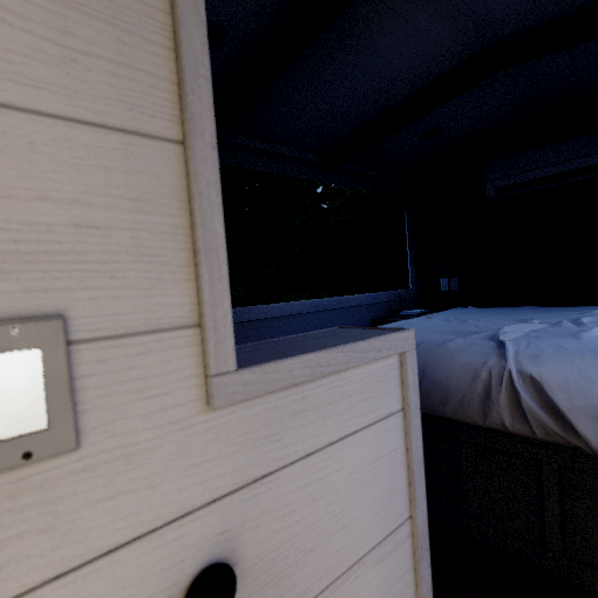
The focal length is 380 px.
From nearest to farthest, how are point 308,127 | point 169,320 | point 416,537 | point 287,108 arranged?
point 169,320 → point 416,537 → point 287,108 → point 308,127

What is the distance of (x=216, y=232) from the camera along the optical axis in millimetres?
465

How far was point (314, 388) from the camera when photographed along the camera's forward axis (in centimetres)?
58

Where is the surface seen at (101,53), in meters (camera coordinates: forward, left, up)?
(0.40, 0.21, 0.26)

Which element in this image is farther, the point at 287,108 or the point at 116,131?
the point at 287,108

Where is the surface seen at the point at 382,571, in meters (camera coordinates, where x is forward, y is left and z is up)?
(0.68, -0.15, -0.50)

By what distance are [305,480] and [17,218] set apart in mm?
492

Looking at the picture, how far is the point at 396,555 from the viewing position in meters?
0.71

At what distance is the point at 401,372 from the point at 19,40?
719 millimetres

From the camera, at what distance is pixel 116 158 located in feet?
1.32

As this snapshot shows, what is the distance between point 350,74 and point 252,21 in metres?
0.69

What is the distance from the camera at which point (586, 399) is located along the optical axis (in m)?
1.17

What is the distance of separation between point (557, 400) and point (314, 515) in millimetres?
1036

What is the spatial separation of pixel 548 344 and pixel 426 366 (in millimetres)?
471

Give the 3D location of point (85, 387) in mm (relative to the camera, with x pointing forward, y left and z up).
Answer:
(375, 215, -89)

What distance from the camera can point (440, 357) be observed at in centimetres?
158

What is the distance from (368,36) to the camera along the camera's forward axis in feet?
6.26

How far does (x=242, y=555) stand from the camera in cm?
49

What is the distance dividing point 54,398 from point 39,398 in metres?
0.01

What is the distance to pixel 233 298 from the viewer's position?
1363 centimetres

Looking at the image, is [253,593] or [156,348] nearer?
[156,348]

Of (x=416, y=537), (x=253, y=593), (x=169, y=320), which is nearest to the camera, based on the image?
(x=169, y=320)

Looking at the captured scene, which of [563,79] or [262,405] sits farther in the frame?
[563,79]
